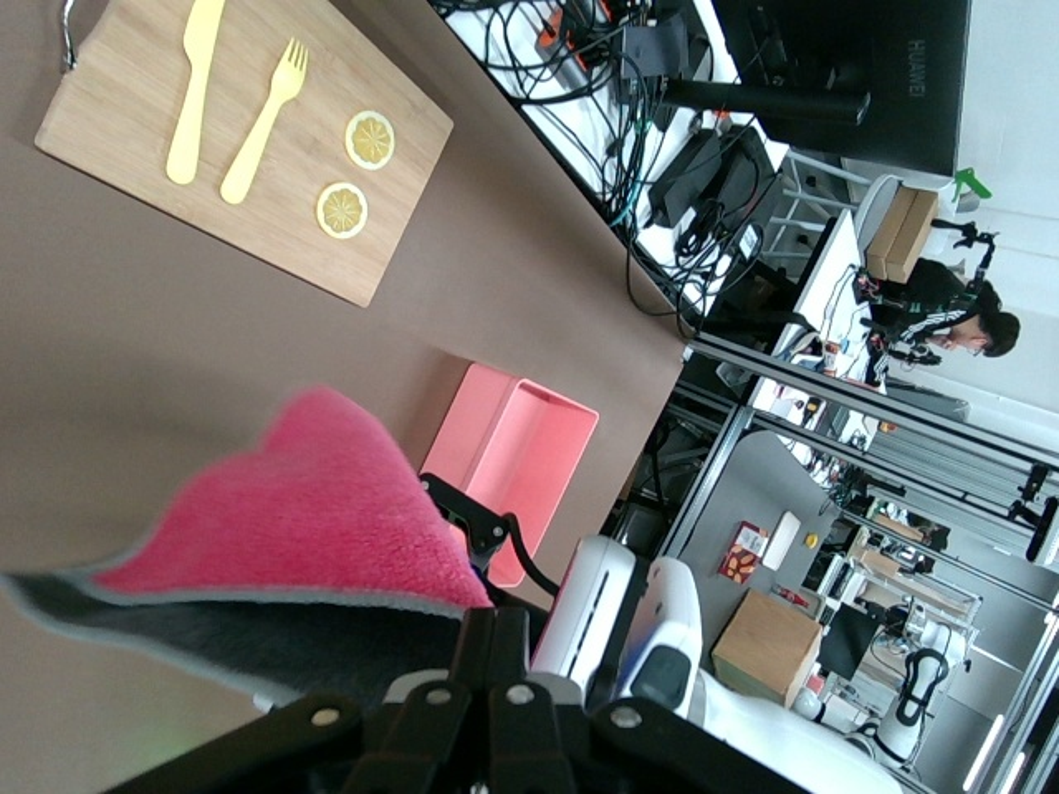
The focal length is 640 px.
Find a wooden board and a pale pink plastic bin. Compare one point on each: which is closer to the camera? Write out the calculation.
Wooden board: pixel (108, 124), depth ≈ 50.9 cm
Pale pink plastic bin: pixel (513, 437), depth ≈ 110.8 cm
Comparison: 50.9 < 110.8
Closer: wooden board
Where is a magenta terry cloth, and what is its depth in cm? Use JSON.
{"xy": [321, 513], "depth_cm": 20.4}
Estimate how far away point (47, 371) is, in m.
0.545
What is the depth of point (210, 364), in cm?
65.2
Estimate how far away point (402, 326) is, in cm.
82.7
